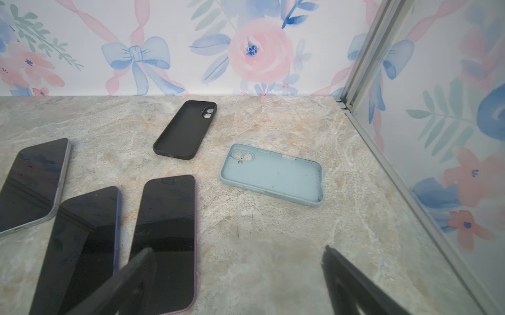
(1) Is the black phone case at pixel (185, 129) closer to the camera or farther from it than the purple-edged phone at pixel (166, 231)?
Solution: farther
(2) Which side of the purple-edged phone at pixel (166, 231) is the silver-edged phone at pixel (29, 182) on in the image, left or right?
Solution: left
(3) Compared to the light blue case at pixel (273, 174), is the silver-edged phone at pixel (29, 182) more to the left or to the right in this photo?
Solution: left
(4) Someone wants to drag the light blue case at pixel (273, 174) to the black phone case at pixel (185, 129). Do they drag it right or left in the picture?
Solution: left
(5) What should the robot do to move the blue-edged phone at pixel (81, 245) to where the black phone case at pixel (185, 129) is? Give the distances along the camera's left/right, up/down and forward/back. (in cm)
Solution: right 7.6 cm, then up 14.2 cm, then forward 13.2 cm
